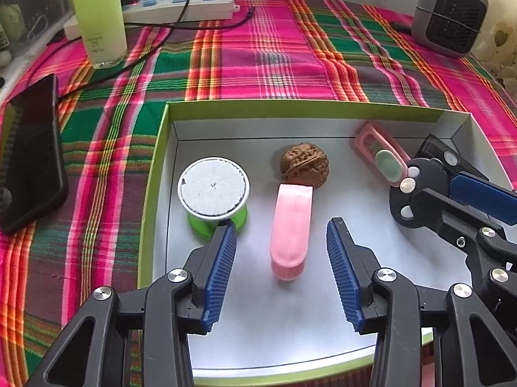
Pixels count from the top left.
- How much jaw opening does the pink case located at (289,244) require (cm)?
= 1.8
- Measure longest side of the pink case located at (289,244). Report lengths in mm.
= 49
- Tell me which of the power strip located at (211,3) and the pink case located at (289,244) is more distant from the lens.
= power strip
